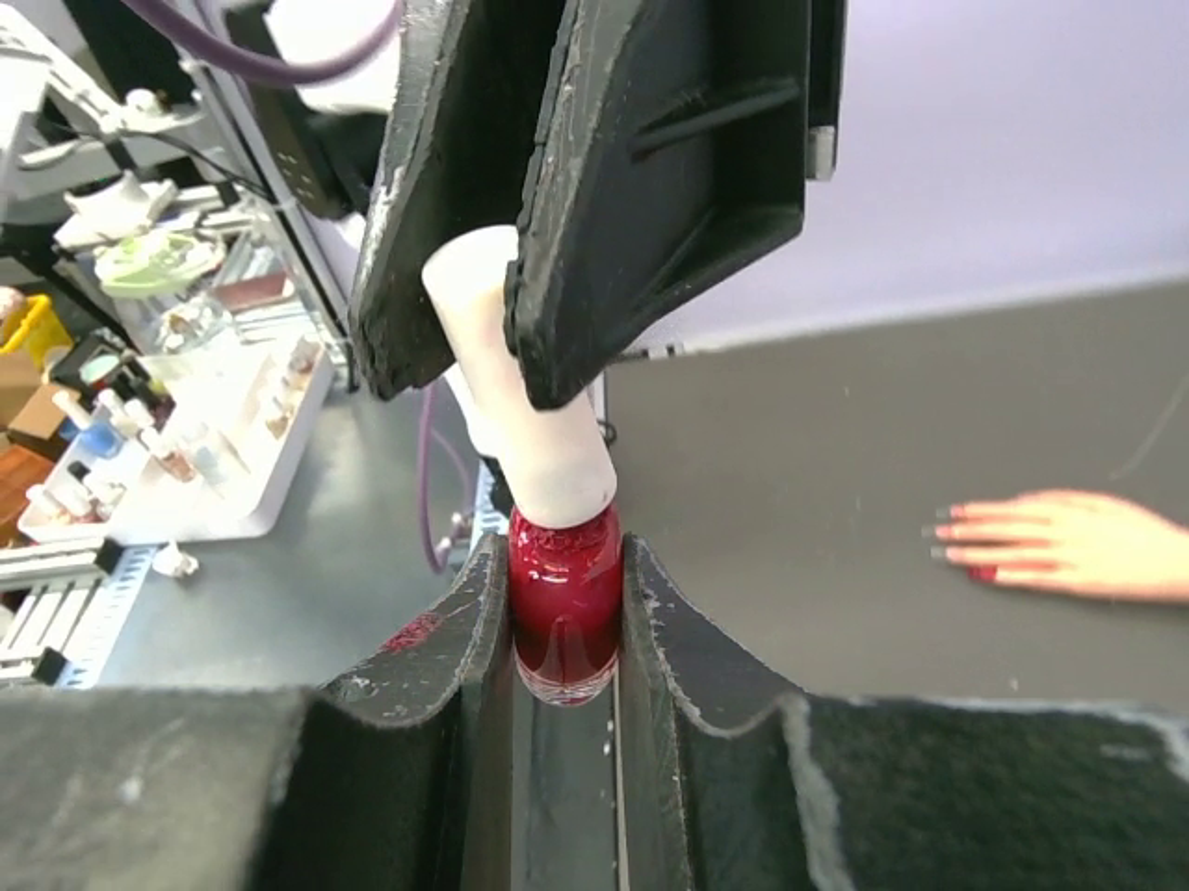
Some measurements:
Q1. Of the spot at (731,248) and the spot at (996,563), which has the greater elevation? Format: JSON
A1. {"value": "spot at (731,248)"}

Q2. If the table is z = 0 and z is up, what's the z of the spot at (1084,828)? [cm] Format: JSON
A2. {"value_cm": 49.3}

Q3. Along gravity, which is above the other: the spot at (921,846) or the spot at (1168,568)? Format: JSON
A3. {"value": "spot at (921,846)"}

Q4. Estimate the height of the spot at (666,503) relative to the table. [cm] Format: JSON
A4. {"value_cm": 0.0}

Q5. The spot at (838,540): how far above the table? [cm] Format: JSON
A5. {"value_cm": 0.0}

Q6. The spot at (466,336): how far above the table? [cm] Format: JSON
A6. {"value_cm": 47.9}

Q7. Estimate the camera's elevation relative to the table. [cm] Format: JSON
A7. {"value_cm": 53.1}

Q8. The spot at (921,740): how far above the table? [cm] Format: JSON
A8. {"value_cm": 49.5}

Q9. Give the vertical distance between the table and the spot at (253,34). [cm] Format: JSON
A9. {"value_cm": 43.4}

